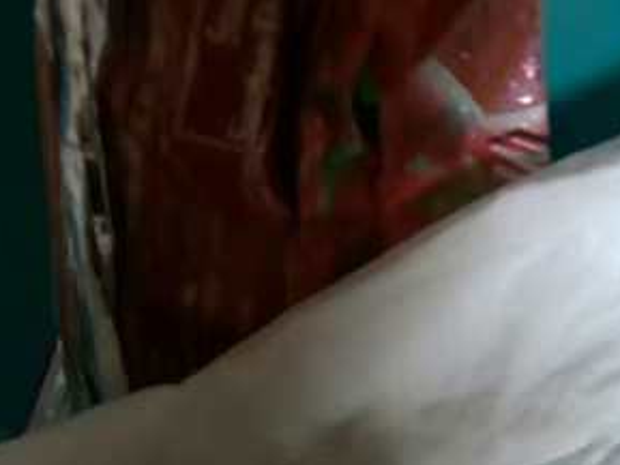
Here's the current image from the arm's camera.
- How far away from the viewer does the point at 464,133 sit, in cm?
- Approximately 7.7 cm.
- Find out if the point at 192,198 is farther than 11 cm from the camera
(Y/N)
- N.
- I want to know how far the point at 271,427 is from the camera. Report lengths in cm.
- Approximately 8.2 cm.
